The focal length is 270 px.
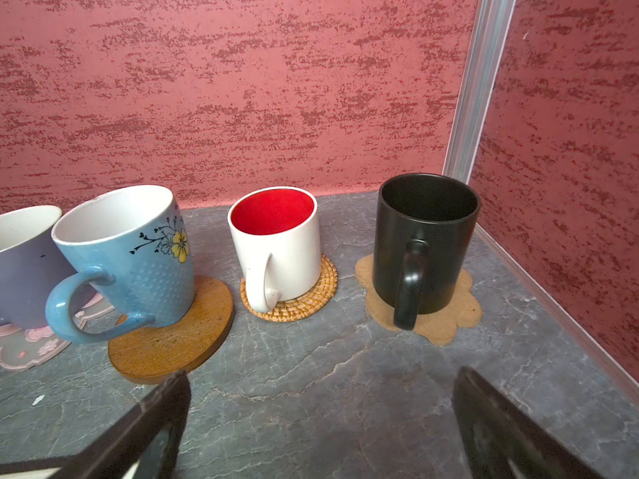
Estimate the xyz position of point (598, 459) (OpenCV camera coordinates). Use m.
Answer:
(0.175, 0.128, 0.172)

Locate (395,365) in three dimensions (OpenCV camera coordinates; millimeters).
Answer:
(63, 97, 225)

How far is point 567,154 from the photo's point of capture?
29.5 centimetres

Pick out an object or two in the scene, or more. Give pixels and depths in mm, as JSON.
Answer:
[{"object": "red-inside", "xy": [278, 244], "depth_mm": 227}, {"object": "pink flower", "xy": [13, 344], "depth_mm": 254}, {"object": "lavender", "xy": [4, 266], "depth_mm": 223}, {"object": "brown disc", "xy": [170, 344], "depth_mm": 237}]

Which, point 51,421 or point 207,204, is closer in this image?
point 51,421

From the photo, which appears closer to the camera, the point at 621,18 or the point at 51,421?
the point at 51,421

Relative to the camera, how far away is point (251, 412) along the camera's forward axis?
0.202 m

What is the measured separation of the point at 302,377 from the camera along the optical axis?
22.1 cm

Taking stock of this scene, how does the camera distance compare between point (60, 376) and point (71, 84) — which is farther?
point (71, 84)

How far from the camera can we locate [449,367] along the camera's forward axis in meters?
0.221

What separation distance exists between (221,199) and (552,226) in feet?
1.575

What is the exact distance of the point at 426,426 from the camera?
19.0cm

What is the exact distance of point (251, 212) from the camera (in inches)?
10.94

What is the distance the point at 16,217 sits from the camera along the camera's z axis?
27.6 centimetres

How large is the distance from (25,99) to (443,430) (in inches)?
23.73

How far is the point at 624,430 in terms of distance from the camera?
0.602 ft

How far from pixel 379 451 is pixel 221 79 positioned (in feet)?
1.408

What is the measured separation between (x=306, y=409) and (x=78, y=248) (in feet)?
0.622
